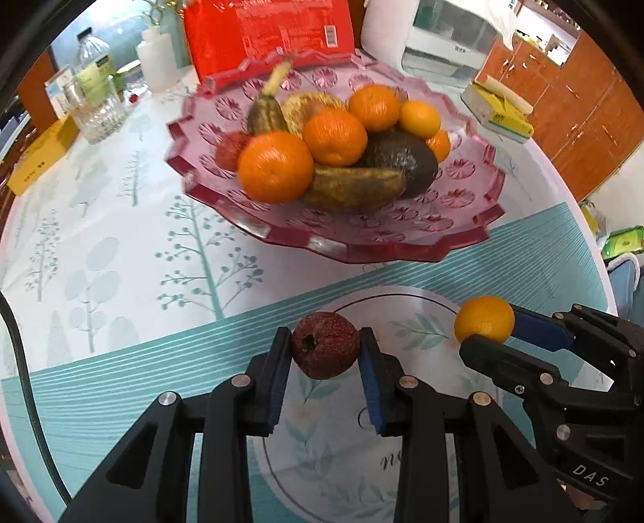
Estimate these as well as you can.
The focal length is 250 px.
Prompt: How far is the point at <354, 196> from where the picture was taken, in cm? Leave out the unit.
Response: 15.5

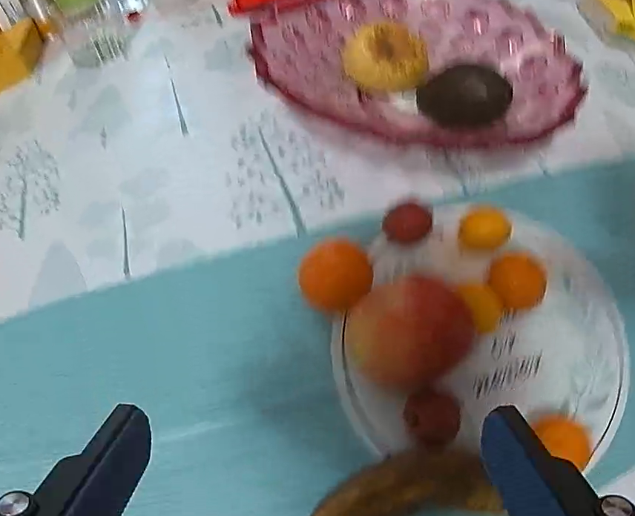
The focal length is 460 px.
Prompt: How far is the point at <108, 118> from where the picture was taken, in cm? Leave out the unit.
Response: 39.8

